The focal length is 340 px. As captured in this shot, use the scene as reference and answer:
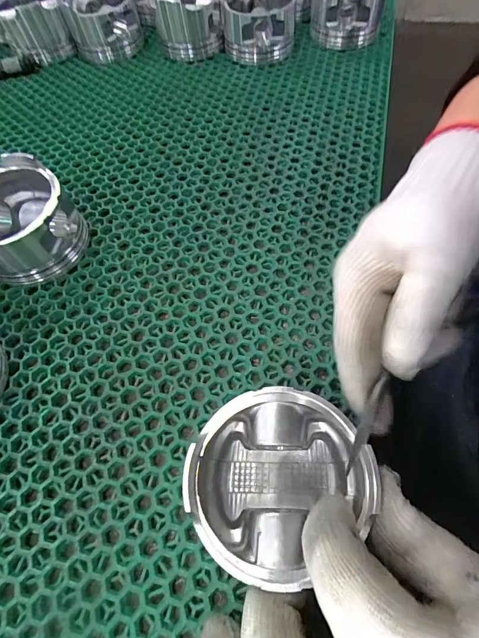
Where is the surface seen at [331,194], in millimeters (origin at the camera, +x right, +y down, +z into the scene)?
(78, -104, 282)

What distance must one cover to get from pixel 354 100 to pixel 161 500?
386mm

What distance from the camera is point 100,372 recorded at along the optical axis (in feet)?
0.73

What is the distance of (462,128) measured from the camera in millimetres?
171

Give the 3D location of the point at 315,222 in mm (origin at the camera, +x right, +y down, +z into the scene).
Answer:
(61, -76, 269)

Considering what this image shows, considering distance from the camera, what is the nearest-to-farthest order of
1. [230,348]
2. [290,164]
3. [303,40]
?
[230,348] → [290,164] → [303,40]

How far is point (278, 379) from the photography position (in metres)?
0.21

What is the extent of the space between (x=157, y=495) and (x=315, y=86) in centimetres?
39.4

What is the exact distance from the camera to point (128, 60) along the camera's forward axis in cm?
40.0

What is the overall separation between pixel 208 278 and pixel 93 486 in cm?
15.0

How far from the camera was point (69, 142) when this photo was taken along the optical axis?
0.34m

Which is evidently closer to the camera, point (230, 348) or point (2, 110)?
point (230, 348)

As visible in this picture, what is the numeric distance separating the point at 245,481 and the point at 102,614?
91 millimetres

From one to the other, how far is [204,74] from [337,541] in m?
0.43

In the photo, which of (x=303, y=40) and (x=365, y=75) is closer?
(x=365, y=75)

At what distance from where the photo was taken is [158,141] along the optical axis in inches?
12.85

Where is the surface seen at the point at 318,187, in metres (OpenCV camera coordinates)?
(0.067, -0.111, 0.286)

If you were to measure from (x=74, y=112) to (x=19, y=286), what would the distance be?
0.22 metres

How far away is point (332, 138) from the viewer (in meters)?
0.31

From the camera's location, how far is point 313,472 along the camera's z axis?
0.17 m

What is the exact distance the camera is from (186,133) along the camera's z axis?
12.93 inches

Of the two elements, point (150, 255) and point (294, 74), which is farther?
point (294, 74)

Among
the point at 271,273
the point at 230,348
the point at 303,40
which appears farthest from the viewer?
the point at 303,40
